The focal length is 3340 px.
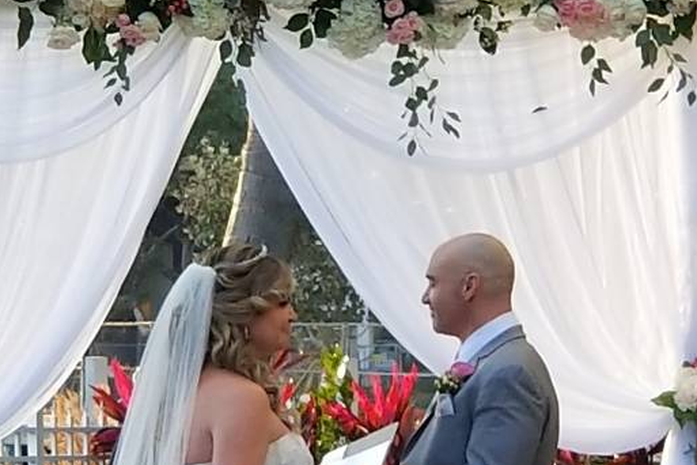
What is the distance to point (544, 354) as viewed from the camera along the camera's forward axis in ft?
37.4

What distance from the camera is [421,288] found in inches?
447

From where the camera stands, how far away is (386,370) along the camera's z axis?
30.8 meters

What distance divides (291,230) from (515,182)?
5877mm

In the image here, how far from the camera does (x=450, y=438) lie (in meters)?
9.71

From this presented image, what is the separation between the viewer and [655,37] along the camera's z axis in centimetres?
1090

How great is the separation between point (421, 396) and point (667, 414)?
39.3 ft

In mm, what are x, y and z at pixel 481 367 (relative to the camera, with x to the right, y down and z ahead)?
(383, 389, 9612)

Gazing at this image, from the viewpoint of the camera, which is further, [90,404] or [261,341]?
[90,404]

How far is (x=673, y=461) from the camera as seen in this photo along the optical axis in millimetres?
11280

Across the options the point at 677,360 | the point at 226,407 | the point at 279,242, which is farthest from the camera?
the point at 279,242

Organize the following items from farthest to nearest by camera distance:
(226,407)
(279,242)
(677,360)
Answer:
(279,242)
(677,360)
(226,407)

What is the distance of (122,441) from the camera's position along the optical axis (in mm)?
9817

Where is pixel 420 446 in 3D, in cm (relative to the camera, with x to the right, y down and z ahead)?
(21, 63, 992)

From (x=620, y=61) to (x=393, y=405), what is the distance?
6081mm

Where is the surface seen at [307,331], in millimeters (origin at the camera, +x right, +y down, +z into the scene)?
(-424, 1025, 34792)

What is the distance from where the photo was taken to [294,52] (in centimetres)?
1095

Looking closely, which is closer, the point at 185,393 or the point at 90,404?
the point at 185,393

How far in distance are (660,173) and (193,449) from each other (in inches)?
103

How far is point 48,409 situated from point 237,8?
9736 millimetres

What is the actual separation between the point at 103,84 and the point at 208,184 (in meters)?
32.5

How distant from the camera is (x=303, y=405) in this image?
689 inches
